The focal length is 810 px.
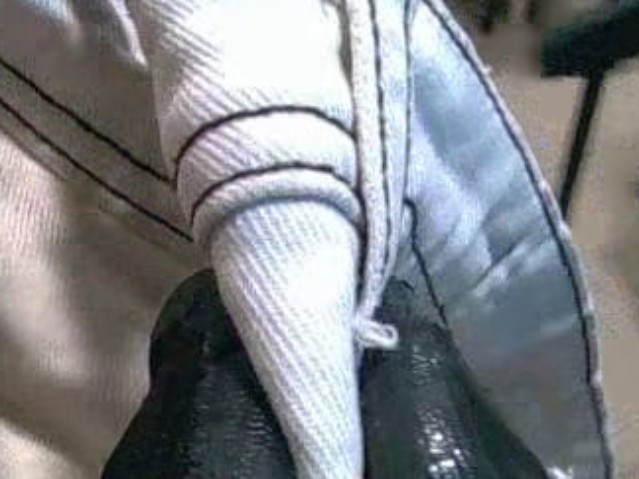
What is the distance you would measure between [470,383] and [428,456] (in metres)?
0.012

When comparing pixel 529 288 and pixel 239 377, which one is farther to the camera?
pixel 529 288

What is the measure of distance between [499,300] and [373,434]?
58 millimetres

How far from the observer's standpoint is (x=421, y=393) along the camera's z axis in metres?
0.067

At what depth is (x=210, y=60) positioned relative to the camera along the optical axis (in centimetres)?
7.4

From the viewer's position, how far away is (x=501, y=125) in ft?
0.341

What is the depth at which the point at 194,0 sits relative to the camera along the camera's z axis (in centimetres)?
7.9

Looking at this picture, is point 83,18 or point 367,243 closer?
point 367,243

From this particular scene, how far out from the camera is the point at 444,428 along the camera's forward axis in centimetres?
6.4

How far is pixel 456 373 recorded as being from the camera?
71 mm

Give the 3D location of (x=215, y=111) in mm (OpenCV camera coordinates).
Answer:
(-9, -11, 71)

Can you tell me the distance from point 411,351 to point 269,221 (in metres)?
0.018

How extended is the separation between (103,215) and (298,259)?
0.201 feet

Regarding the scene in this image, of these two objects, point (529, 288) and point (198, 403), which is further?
point (529, 288)

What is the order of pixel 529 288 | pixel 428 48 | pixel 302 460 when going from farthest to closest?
pixel 529 288
pixel 428 48
pixel 302 460

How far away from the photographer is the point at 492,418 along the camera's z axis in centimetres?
7.0

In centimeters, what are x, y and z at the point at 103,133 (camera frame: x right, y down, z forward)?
(-3.1, -1.5, 11.3)

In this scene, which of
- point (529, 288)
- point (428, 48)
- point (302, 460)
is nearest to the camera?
point (302, 460)

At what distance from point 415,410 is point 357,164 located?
0.022 m

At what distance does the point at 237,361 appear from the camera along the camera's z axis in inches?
2.62

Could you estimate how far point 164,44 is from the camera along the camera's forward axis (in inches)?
3.11

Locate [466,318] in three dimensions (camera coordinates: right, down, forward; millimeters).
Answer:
(21, 12, 118)

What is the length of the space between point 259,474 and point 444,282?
5.8cm
